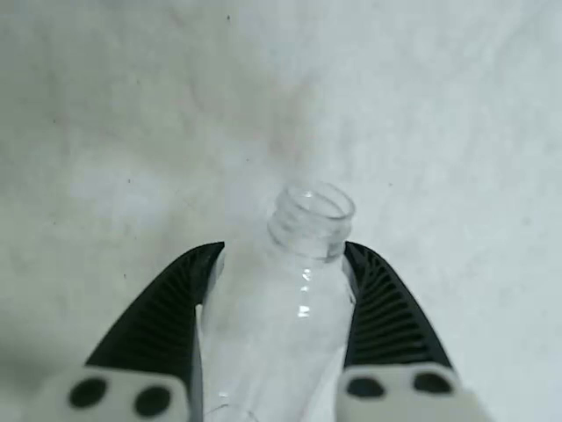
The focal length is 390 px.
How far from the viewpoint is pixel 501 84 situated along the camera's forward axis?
0.13 meters

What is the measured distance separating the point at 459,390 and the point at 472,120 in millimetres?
93

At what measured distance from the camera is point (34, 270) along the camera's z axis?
0.537 ft

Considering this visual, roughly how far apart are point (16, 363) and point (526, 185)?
23.1 centimetres

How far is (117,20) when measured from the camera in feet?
0.42

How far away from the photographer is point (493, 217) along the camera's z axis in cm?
14.8

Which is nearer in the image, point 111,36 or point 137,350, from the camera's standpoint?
point 137,350

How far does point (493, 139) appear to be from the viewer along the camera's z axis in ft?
0.45

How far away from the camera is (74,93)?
136 millimetres

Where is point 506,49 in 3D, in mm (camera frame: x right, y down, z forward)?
(69, -51, 126)

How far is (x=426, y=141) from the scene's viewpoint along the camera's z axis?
138 millimetres

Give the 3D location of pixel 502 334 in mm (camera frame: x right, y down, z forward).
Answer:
(92, 53, 170)

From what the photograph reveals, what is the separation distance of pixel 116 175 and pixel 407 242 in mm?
113

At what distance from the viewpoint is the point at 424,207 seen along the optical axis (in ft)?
0.48

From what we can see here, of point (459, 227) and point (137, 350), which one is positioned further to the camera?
point (459, 227)

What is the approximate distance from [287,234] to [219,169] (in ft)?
0.12

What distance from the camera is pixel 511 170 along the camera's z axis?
14.1 centimetres

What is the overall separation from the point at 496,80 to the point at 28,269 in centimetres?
19.0

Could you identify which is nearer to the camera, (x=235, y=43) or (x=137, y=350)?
(x=137, y=350)

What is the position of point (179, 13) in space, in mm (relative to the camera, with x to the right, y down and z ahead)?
(-34, -62, 125)

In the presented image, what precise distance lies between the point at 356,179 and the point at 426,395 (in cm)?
8.4
